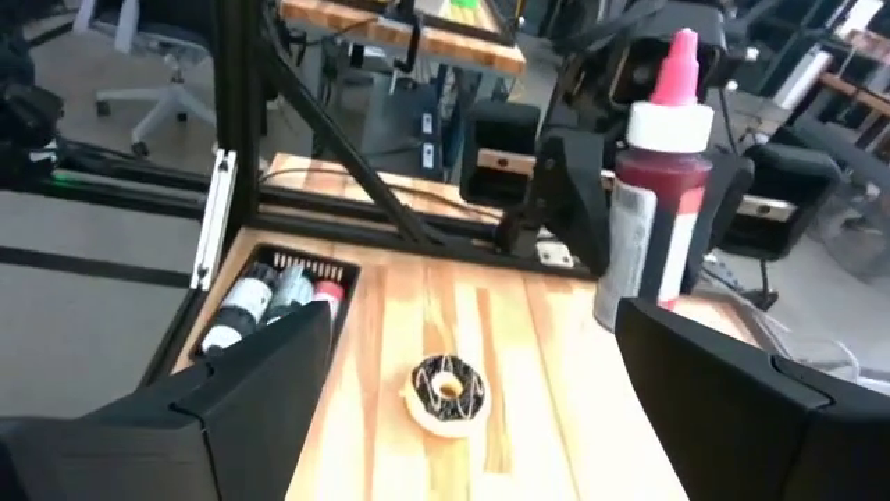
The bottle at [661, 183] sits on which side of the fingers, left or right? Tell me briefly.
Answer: Aligning the TCP with the bottle at [661, 183] requires a shift to the right.
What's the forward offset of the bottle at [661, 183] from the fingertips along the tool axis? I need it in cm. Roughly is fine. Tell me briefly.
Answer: The axial distance from the jaws to the bottle at [661, 183] is 7 centimetres.
